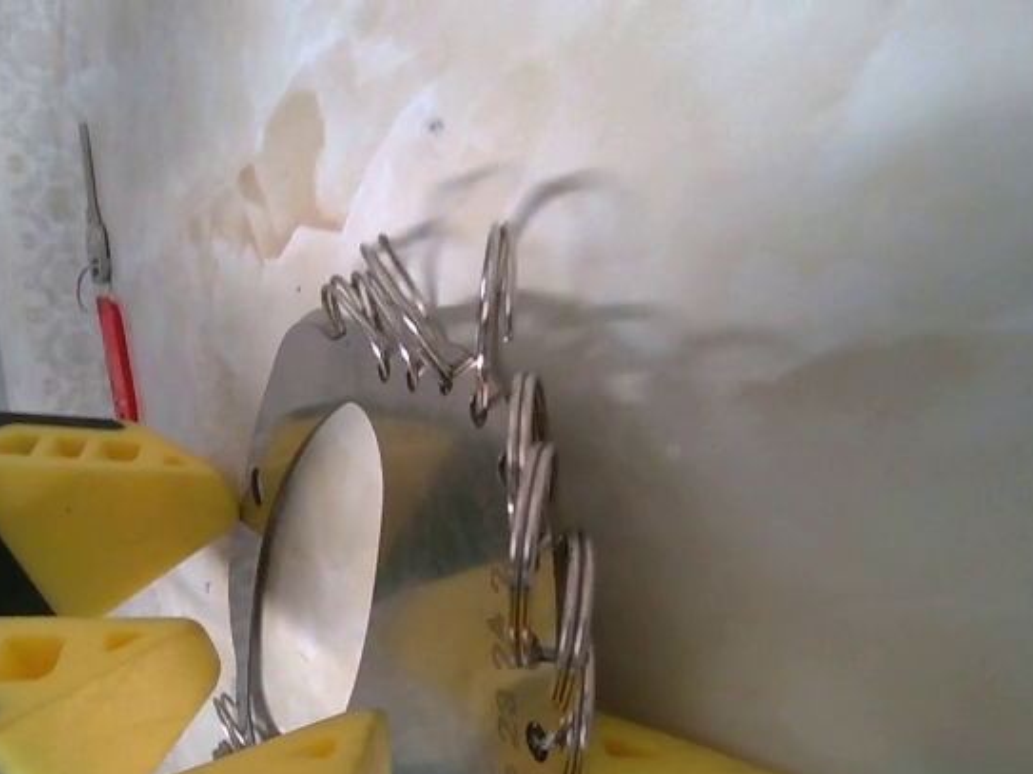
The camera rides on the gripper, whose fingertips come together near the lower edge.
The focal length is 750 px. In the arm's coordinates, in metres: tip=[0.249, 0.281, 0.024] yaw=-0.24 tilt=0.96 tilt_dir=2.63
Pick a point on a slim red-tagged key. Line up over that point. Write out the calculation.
Slim red-tagged key: pixel (107, 305)
Spot straight below the gripper: (513, 729)
Error right in the picture ≈ -0.218 m
Error up in the picture ≈ 0.053 m
Picture right, in the arm's axes = (cos(yaw), sin(yaw)) = (cos(-0.24), sin(-0.24)) = (0.971, -0.238)
Picture up, in the arm's axes = (-sin(yaw), cos(yaw)) = (0.238, 0.971)
Move = error right × picture right + error up × picture up = -0.218 × (0.971, -0.238) + 0.053 × (0.238, 0.971) = (-0.199, 0.103) m
New position = tip + move = (0.249, 0.281) + (-0.199, 0.103) = (0.050, 0.384) m
Distance to move = √((-0.199)² + 0.103²) = 0.224 m
Lined up before moving (within 0.02 m)? 0.224 ≥ 0.02, so no
